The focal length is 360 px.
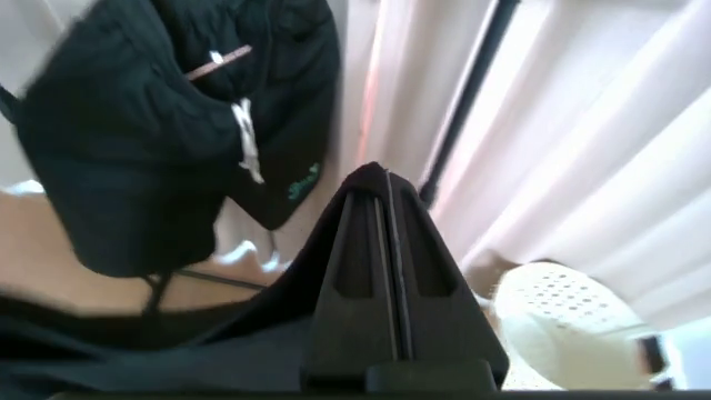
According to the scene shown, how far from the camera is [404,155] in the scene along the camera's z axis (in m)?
0.89

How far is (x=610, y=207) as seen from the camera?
2.868 feet

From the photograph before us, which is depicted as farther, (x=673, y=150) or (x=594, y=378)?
(x=594, y=378)

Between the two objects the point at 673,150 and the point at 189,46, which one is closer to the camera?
the point at 189,46

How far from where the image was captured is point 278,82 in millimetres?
584

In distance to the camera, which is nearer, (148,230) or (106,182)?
(106,182)

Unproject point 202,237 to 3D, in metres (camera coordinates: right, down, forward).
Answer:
(-0.299, 0.073, 0.724)

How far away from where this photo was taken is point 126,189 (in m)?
0.53

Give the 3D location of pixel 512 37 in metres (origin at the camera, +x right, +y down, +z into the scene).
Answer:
(0.276, -0.283, 0.625)

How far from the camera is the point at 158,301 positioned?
1290mm

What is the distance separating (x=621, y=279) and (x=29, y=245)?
6.872 ft

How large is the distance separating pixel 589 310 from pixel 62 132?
1421 millimetres

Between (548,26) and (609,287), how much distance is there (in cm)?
93.5

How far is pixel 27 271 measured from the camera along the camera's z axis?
1.33 metres

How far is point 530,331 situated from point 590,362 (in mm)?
212

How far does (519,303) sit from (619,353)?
0.34 m

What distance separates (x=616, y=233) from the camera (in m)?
0.95

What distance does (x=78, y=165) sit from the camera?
1.515 ft

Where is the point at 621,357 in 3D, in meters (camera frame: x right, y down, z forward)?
(0.789, 0.460, 1.057)

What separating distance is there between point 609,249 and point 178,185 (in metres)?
1.09

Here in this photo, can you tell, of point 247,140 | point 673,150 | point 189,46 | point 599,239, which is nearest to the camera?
point 189,46

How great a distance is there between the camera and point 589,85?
63.0 cm

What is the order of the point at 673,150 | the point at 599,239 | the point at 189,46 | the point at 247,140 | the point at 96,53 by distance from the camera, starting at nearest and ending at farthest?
the point at 96,53, the point at 189,46, the point at 247,140, the point at 673,150, the point at 599,239
